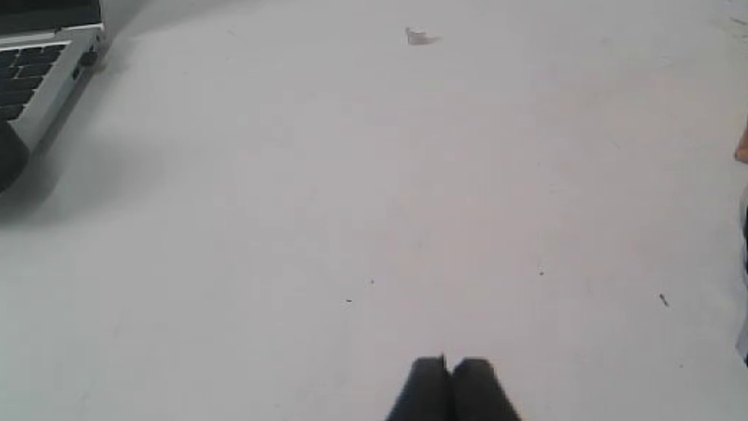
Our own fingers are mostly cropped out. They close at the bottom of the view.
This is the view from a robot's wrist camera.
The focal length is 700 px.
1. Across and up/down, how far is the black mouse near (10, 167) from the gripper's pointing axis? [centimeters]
24.1 centimeters to the left and 4.0 centimeters down.
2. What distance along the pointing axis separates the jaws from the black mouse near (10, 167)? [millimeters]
About 280 millimeters.
